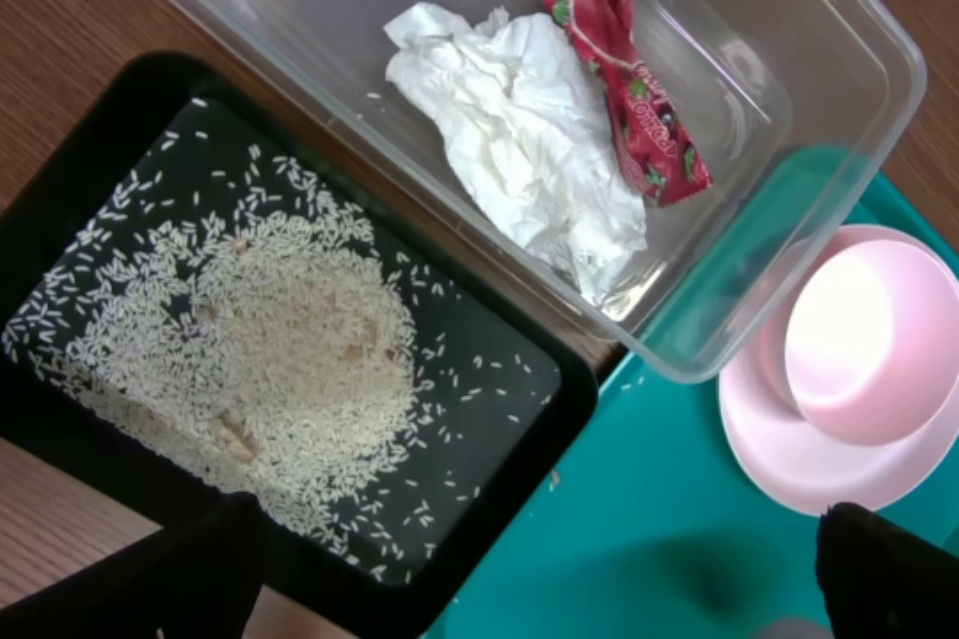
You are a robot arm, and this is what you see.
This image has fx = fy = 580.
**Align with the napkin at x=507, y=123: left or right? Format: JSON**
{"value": "left"}

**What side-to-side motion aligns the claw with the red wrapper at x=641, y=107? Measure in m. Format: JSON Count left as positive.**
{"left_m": -0.047}

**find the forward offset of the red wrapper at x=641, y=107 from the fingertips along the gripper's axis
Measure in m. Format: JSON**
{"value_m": 0.228}

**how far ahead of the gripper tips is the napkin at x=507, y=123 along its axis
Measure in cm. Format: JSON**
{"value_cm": 23.5}

